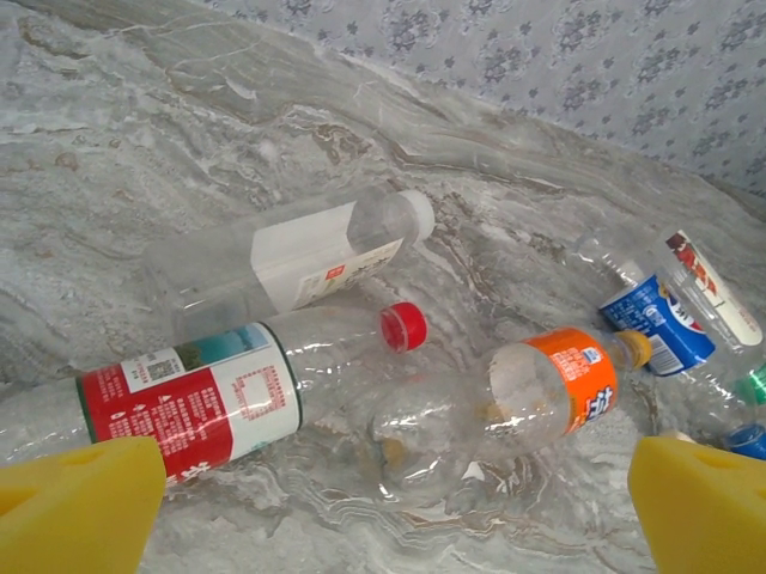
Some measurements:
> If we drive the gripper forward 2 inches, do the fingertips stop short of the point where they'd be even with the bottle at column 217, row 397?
yep
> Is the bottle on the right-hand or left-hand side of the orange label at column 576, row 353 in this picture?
left
